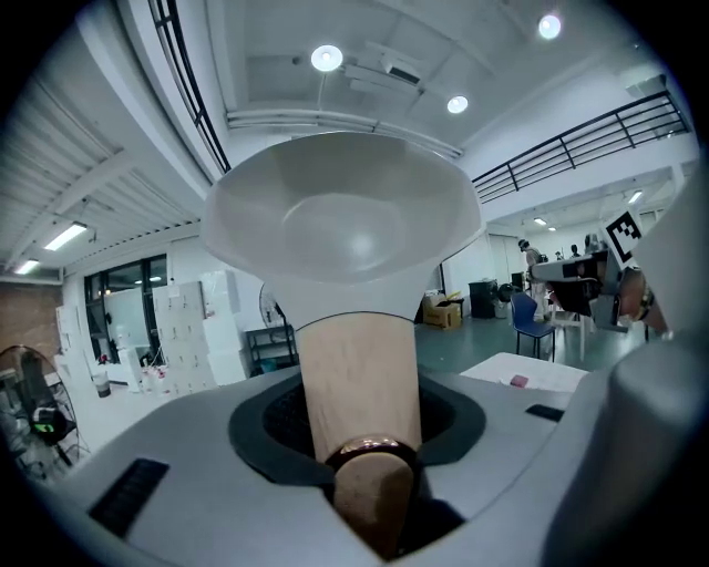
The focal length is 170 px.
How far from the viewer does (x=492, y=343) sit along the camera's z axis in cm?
217.1

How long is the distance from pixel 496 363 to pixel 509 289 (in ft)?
13.181

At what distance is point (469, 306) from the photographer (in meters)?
3.964

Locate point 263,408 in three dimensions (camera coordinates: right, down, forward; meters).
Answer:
(-0.055, 0.077, 0.080)

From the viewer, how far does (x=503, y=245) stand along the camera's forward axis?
5.387m

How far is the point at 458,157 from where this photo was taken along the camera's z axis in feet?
14.345

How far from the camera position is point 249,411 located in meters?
0.078

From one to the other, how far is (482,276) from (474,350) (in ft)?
11.645

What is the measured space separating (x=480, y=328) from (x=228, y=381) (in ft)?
15.143

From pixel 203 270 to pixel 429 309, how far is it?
4633 mm

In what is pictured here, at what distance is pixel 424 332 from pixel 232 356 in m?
3.587

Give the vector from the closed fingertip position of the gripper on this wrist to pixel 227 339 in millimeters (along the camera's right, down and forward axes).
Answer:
(-1807, 764, 1888)

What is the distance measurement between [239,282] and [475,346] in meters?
4.044

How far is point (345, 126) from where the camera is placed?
310.4 cm

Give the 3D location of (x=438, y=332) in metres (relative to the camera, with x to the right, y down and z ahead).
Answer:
(1.769, 1.060, 3.219)

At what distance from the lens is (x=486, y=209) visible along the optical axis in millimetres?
3852

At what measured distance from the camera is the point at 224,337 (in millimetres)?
1984

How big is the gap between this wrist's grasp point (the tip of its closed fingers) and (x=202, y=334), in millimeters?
2976

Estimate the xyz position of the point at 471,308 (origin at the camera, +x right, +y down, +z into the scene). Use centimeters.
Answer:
(301.0, 66.9, 375.3)

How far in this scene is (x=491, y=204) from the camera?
3691 mm
